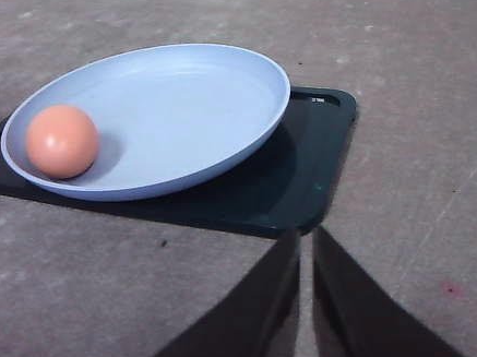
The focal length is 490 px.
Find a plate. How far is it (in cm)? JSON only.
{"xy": [179, 112], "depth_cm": 38.5}
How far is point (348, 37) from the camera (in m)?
0.523
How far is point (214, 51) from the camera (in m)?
0.429
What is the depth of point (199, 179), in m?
0.292
